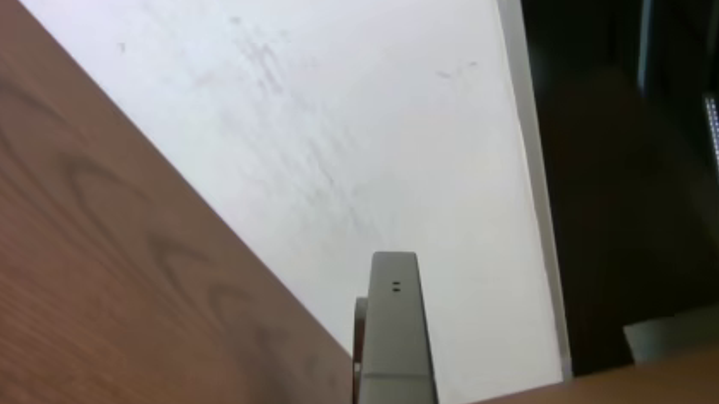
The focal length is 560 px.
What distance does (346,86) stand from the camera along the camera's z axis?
0.539 metres

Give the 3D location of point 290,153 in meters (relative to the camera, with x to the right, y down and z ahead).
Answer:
(-0.071, -0.050, 0.600)

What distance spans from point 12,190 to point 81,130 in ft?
0.326

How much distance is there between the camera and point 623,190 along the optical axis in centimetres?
79.0

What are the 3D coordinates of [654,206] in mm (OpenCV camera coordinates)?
(456, 6, 824)

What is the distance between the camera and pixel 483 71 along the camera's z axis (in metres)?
0.534

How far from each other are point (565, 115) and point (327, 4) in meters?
0.342

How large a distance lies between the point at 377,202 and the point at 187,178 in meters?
0.214

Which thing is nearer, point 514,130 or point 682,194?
point 514,130

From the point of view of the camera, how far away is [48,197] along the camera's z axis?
0.420 m

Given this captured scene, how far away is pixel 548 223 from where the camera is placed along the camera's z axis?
0.731 meters

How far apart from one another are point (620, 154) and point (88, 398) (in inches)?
26.64

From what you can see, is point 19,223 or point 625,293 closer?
point 19,223

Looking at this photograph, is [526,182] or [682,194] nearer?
[526,182]

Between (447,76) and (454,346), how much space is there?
0.590m

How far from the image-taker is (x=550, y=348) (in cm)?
102.1

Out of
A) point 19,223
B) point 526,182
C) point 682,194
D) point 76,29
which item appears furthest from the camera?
point 682,194

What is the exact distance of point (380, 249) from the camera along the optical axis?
2.425 ft

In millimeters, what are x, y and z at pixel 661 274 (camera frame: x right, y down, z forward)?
(552, 132, 964)

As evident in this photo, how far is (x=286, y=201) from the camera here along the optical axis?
65.5 centimetres

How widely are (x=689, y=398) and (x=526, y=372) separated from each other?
0.313 metres

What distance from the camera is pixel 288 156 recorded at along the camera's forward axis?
604 millimetres

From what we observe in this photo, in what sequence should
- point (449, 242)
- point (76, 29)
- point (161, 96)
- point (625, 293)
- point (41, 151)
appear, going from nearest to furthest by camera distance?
point (41, 151), point (76, 29), point (161, 96), point (449, 242), point (625, 293)
